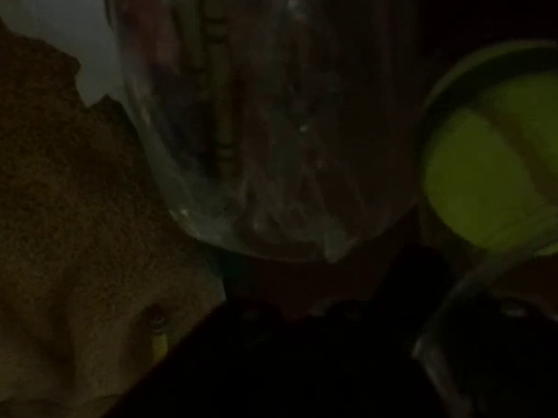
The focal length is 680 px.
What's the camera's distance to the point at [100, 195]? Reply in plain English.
0.275 m from the camera.
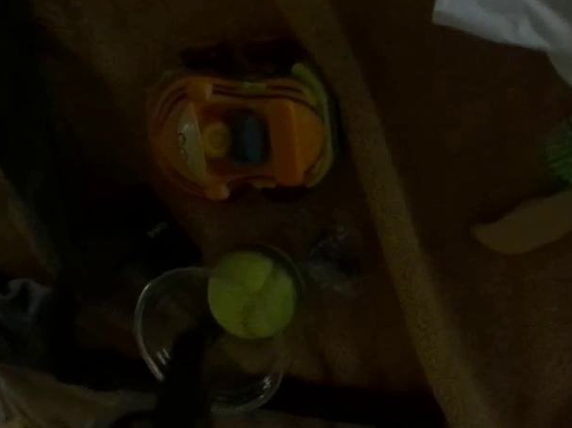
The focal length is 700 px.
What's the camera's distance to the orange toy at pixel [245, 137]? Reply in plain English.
0.402 m from the camera.
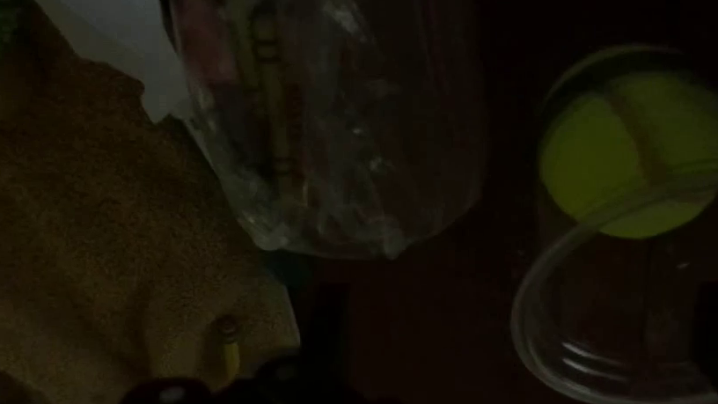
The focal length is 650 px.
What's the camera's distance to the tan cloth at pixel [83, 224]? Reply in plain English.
0.295 m from the camera.
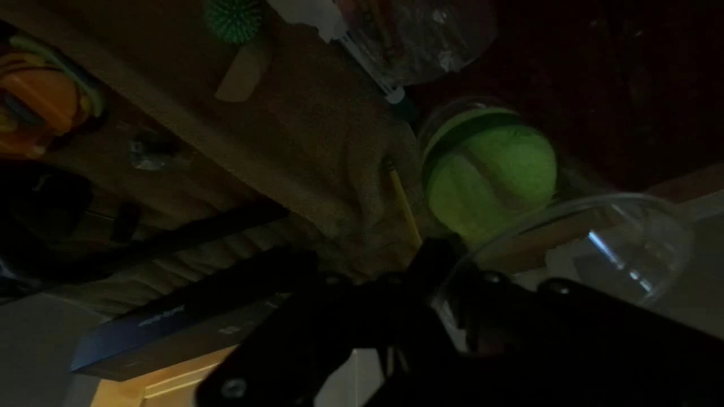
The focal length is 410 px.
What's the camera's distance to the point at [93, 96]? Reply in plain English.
0.331 m from the camera.
